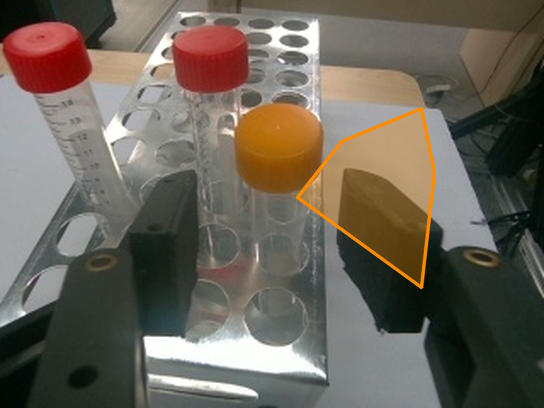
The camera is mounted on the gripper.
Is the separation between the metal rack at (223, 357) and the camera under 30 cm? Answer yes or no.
yes
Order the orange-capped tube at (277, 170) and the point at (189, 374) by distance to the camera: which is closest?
the orange-capped tube at (277, 170)
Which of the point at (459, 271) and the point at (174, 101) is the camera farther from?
the point at (174, 101)
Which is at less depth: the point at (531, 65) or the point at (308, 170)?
the point at (308, 170)
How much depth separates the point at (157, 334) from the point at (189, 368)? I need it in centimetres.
2.1 cm
